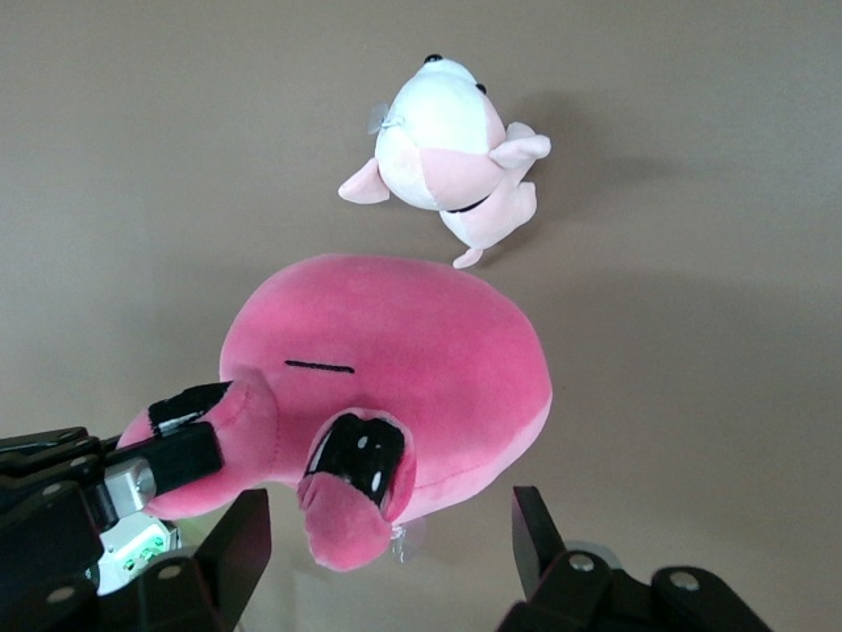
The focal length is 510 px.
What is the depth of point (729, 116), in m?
0.425
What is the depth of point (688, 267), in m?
0.466
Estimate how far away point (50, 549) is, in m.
0.186
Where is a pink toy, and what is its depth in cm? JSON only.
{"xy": [387, 389], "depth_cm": 25.2}
